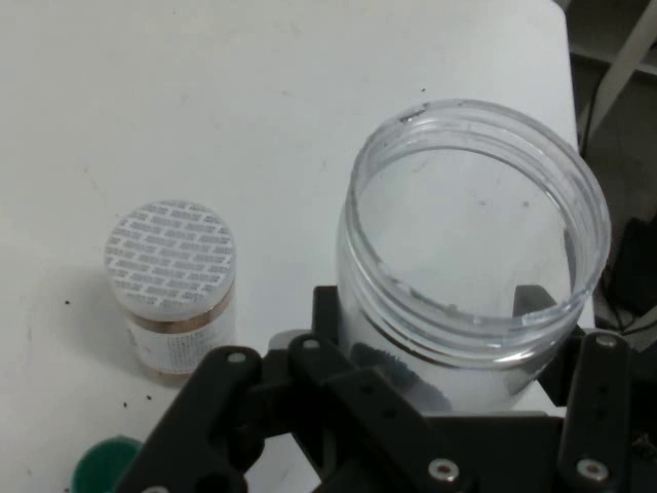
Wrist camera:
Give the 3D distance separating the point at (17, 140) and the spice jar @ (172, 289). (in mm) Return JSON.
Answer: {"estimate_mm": 258}
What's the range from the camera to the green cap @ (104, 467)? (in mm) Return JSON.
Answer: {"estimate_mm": 274}
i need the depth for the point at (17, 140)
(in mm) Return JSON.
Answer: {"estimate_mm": 480}
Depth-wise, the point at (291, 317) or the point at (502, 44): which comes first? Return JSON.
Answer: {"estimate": "point at (291, 317)"}
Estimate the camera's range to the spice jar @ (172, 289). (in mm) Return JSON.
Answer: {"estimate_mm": 306}
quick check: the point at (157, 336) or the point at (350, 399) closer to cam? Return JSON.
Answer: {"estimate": "point at (350, 399)"}
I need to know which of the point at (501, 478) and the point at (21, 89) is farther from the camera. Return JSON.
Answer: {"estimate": "point at (21, 89)"}
